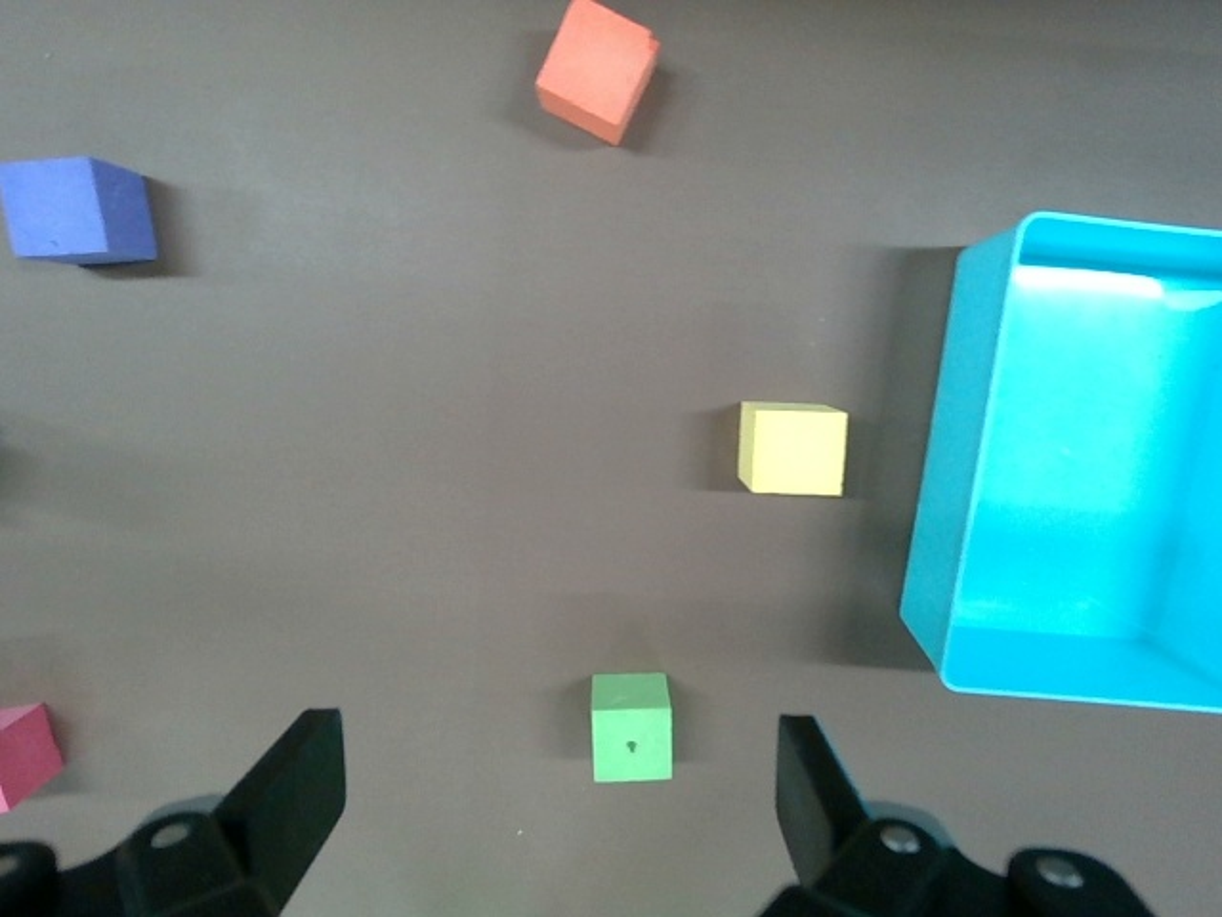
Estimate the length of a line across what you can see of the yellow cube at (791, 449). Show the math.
Physical size ≈ 6.5 cm
Endpoints: (789, 494), (795, 403)
Size in pixels = √((795 - 789)² + (494 - 403)²) = 91 px
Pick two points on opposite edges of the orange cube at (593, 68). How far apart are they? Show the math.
Physical size ≈ 6.5 cm
Endpoints: (551, 48), (642, 91)
Size in pixels = √((642 - 551)² + (91 - 48)²) = 101 px
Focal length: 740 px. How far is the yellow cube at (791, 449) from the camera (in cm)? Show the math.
Distance from the camera = focal length × physical size / size in pixels = 740 × 6.5 / 91 = 52.9 cm
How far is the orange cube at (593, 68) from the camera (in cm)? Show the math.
Distance from the camera = focal length × physical size / size in pixels = 740 × 6.5 / 101 = 47.6 cm
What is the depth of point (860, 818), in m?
0.11
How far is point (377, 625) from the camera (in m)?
0.60
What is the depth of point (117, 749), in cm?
61.8
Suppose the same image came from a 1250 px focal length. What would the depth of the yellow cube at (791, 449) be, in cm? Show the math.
Distance from the camera = focal length × physical size / size in pixels = 1250 × 6.5 / 91 = 89.3 cm
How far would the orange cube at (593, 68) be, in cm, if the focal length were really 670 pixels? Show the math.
Distance from the camera = focal length × physical size / size in pixels = 670 × 6.5 / 101 = 43.1 cm
